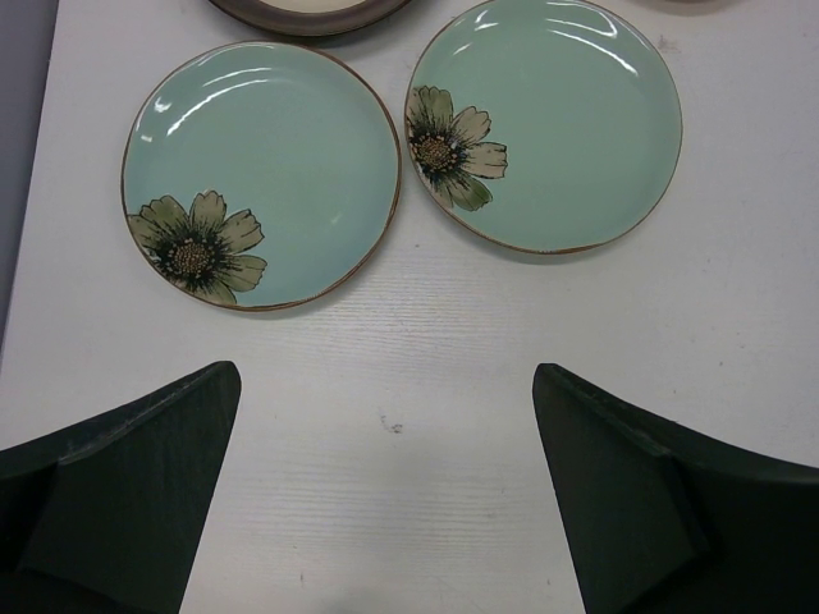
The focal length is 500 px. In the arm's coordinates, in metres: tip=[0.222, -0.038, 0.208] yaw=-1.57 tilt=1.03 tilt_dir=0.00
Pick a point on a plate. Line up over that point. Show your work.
Plate: at (262, 163)
Spot straight below the gripper: (395, 383)
Offset right in the image ≈ -0.097 m
Offset up in the image ≈ 0.158 m
Image right, in the arm's axes = (cos(yaw), sin(yaw)) = (cos(-1.57), sin(-1.57)) = (0.001, -1.000)
Image up, in the arm's axes = (-sin(yaw), cos(yaw)) = (1.000, 0.001)
Move = offset right × image right + offset up × image up = -0.097 × (0.001, -1.000) + 0.158 × (1.000, 0.001) = (0.158, 0.097) m
Target = tip + move = (0.222, -0.038) + (0.158, 0.097) = (0.380, 0.059) m
Length of the move = √(0.158² + 0.097²) = 0.185 m
Already lined up (within 0.02 m)? 0.185 ≥ 0.02, so no
